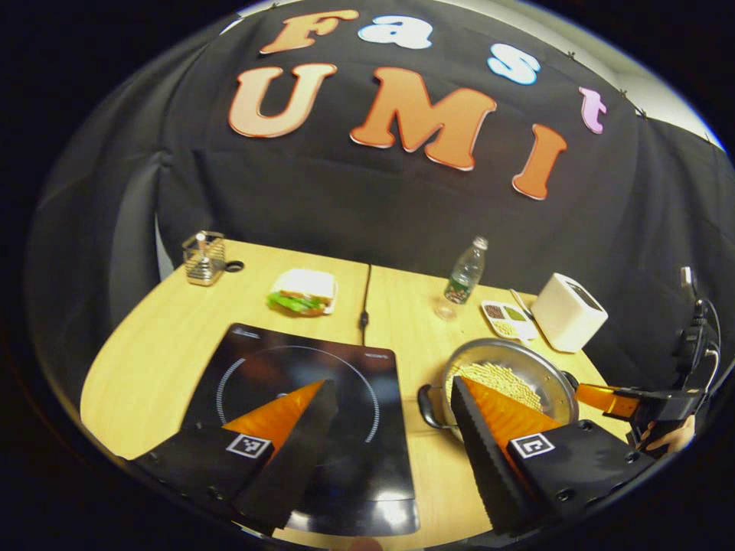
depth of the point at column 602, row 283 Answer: 708 millimetres.
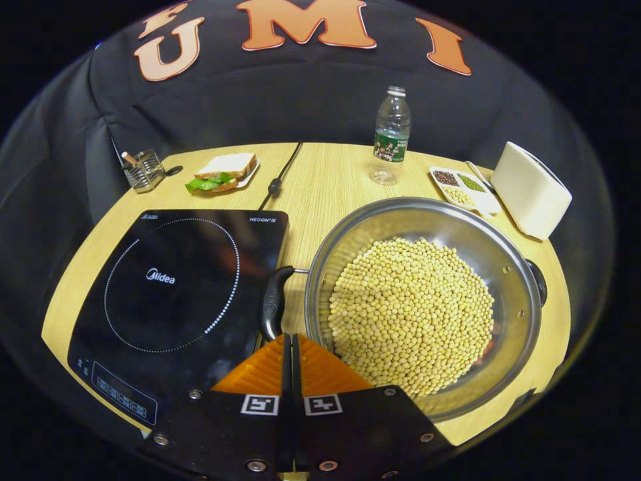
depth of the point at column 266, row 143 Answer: 605 millimetres.
